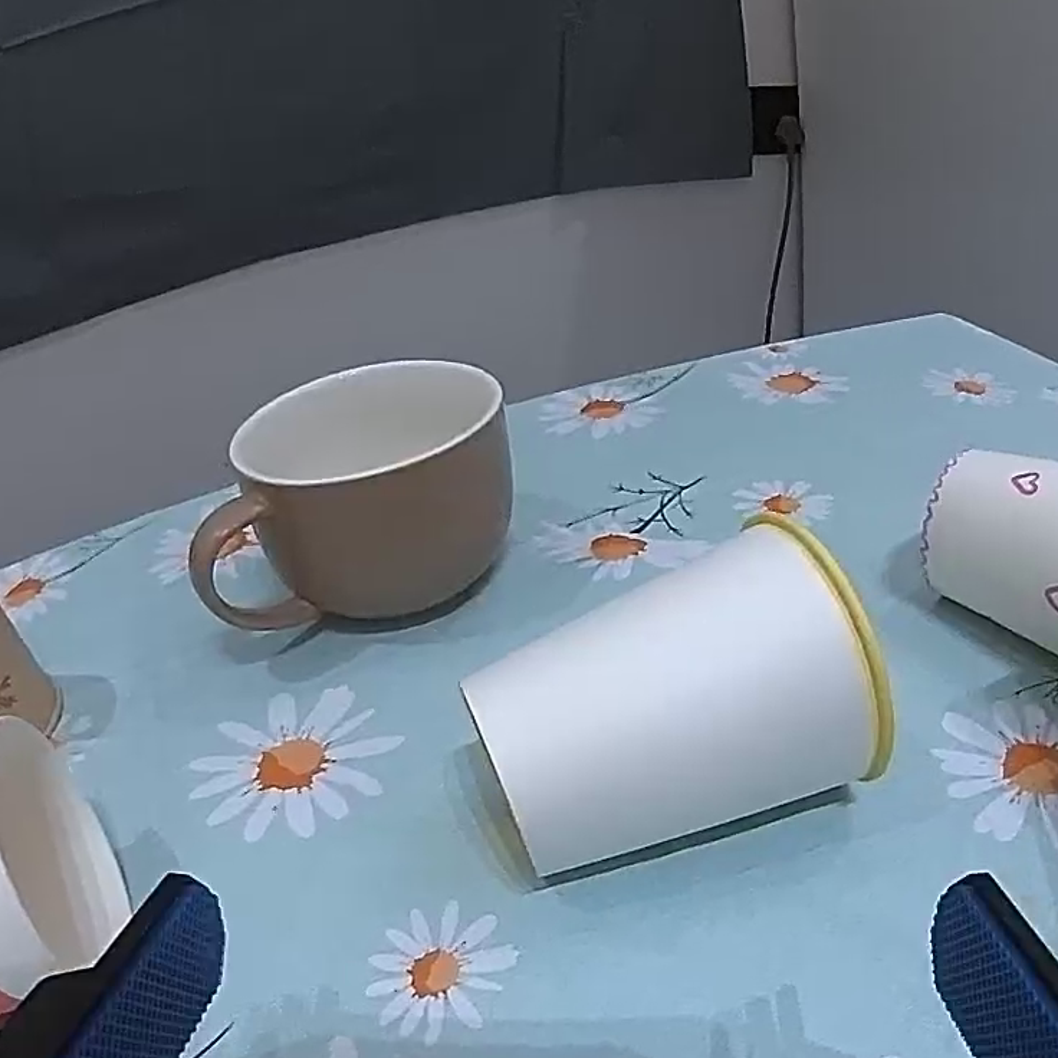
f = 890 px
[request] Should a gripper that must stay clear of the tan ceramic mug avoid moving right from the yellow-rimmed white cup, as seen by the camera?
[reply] no
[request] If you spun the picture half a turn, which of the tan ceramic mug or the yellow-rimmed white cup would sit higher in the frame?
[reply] the yellow-rimmed white cup
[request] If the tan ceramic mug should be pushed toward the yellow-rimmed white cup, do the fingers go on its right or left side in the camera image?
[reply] left
